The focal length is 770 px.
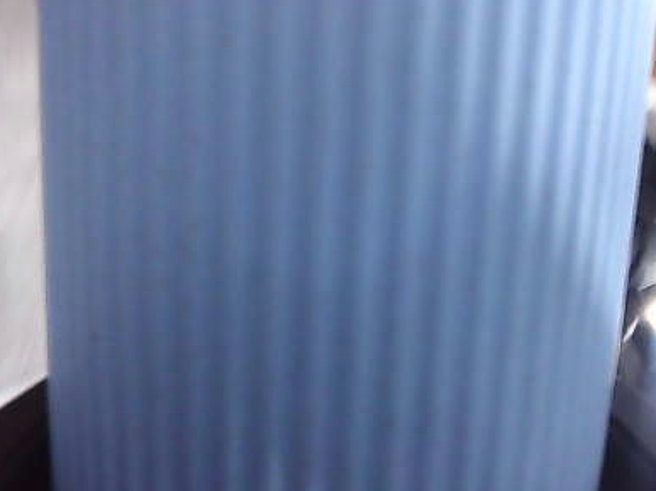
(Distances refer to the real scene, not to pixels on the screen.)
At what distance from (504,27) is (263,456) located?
4.3 cm

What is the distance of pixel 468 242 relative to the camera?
0.07m

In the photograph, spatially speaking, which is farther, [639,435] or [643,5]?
[639,435]

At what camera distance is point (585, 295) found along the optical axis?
7.7 centimetres

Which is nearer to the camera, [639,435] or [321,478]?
[321,478]

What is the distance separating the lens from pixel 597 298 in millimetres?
79

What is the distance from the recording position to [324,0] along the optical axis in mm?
62

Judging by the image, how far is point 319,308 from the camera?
0.07 m

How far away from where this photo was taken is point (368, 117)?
0.06 metres

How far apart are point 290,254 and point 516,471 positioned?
0.03 meters

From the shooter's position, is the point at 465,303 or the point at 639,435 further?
the point at 639,435

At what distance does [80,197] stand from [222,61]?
2.1 centimetres

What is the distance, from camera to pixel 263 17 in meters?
0.06

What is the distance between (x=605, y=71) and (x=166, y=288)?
46 millimetres

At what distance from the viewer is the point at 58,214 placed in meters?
0.08

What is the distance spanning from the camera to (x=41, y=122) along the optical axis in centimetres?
8.0

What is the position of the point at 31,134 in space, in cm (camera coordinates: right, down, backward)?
(-11.7, -4.4, -30.2)

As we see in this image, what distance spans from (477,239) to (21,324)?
325 millimetres

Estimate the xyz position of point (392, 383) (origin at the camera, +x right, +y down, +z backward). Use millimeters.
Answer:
(6, 12, -69)

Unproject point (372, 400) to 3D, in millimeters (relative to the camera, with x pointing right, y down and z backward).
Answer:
(4, 14, -70)
